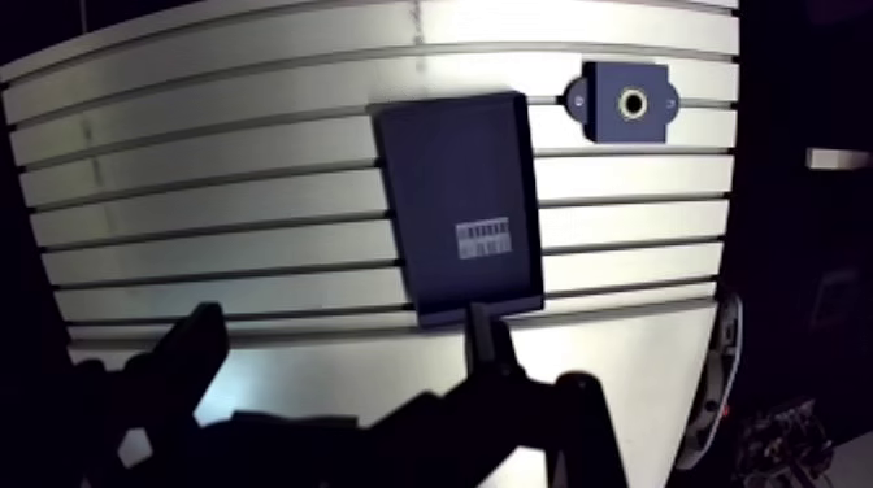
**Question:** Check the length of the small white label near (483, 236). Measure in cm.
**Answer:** ~5.0 centimeters

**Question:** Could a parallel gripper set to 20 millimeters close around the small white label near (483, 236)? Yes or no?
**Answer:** no

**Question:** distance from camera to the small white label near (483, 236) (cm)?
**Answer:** ~47.2 centimeters

